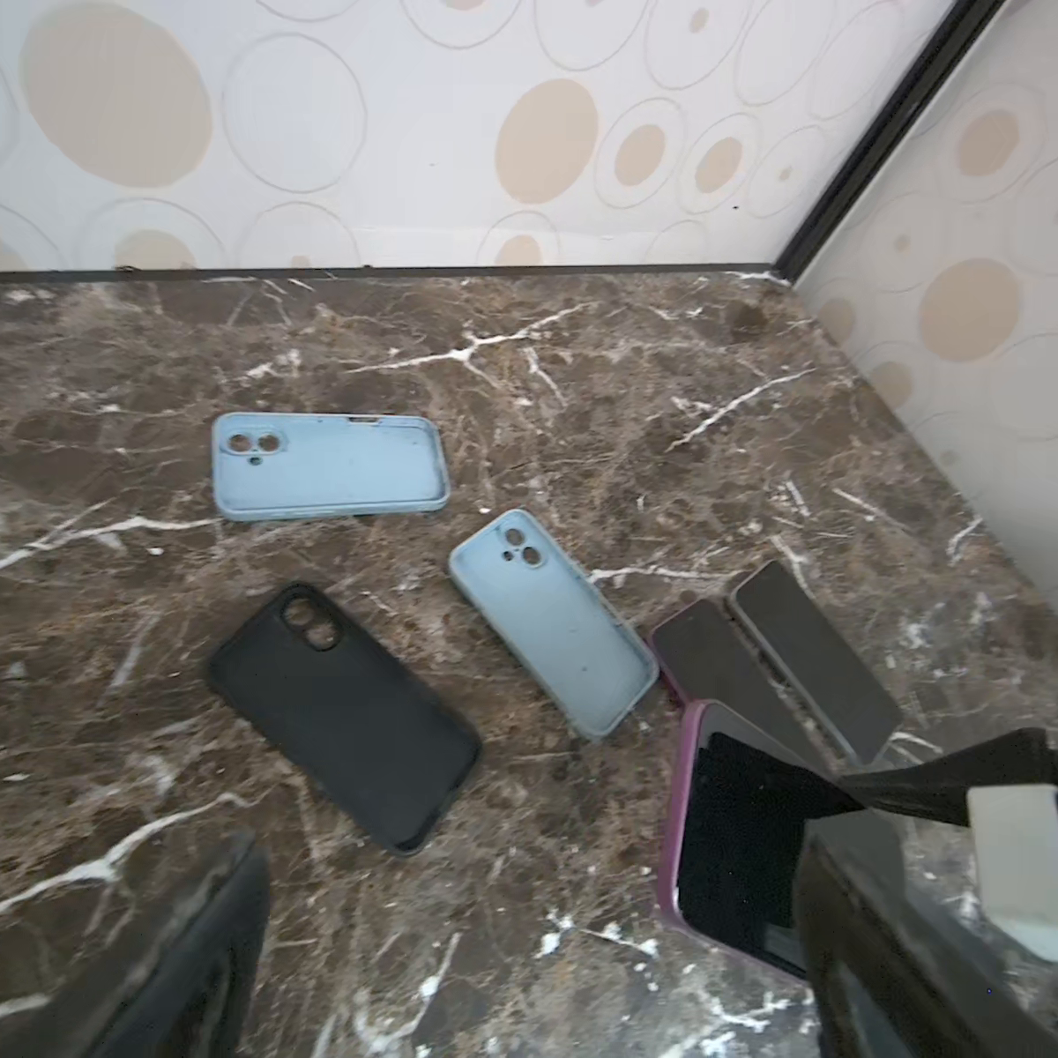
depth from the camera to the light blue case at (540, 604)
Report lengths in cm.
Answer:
About 40.6 cm.
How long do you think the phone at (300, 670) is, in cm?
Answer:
It's about 14.9 cm long.
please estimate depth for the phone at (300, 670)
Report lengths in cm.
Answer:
33.5 cm.
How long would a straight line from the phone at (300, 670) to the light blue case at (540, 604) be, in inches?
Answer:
I'd say 6.2 in.
